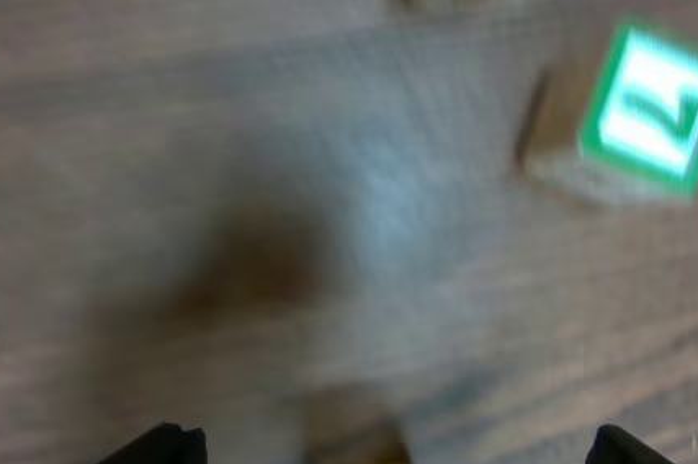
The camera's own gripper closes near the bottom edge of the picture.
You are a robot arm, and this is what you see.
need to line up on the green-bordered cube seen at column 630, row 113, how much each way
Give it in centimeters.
5.5 cm right and 5.2 cm up.

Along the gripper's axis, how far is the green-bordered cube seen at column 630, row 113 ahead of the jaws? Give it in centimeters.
Around 4.6 cm.

